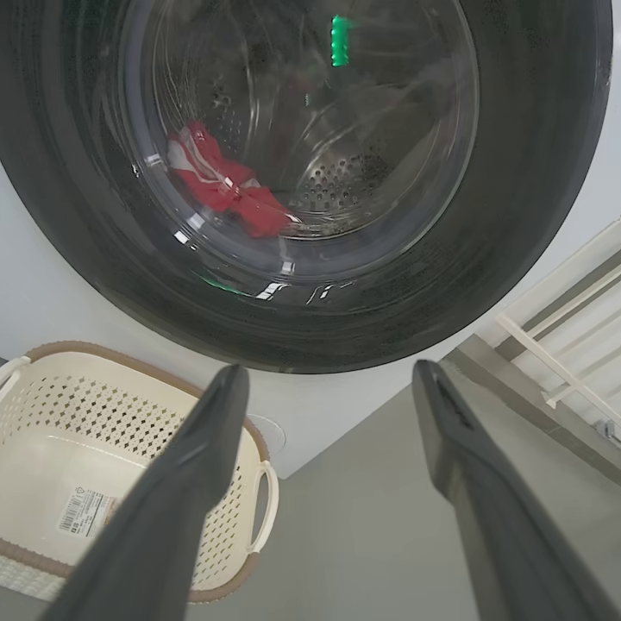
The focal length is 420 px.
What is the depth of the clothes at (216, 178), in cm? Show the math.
Real size ~ 14.3 cm
Opposite edges: (173, 137), (275, 235)
Size in pixels = sqrt((275 - 173)**2 + (235 - 137)**2) = 141 px
Distance from the camera = focal length * real size / size in pixels = 420 * 14.3 / 141 = 42.6 cm
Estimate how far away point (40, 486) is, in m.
0.461
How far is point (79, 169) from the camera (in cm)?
34.2
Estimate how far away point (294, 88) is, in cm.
40.1
